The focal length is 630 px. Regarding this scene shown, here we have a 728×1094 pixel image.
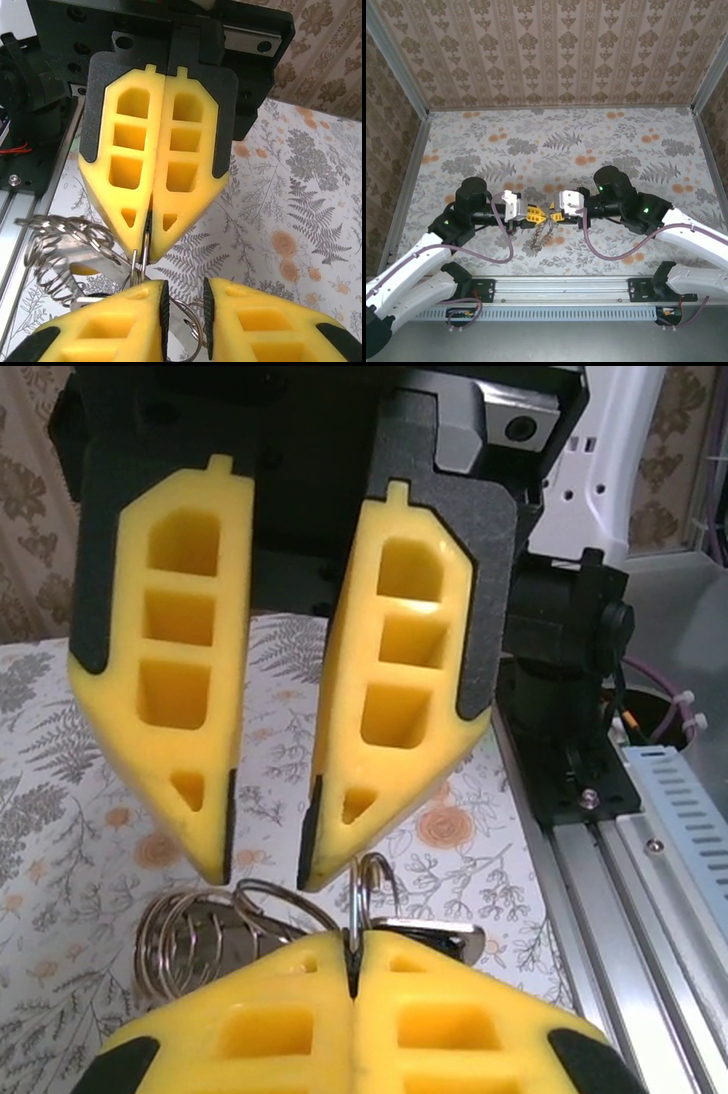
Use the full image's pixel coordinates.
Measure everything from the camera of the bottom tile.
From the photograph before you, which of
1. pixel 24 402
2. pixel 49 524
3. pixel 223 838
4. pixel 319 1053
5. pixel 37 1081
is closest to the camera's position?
pixel 319 1053

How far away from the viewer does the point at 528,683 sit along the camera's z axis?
44.9 cm

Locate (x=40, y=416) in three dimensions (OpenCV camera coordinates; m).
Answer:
(-0.334, -0.324, 0.629)

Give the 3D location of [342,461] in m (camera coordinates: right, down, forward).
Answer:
(-0.004, -0.051, 0.120)

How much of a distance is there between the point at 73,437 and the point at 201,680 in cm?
6.6

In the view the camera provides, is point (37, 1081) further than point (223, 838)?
Yes

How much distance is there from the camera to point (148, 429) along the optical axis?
10.2 centimetres

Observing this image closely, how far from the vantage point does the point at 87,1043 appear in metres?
0.334

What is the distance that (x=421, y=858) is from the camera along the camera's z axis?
1.361 ft

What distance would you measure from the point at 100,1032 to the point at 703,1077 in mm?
310

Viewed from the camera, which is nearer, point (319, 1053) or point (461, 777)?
point (319, 1053)

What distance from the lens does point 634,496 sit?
70.7 cm

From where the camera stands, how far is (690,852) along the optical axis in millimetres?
398

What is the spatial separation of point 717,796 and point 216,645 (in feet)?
1.414

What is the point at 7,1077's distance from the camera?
323 mm

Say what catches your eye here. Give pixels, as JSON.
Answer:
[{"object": "keyring", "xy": [356, 895]}]

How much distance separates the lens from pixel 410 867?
41.0 centimetres

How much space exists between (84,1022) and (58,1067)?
0.025m
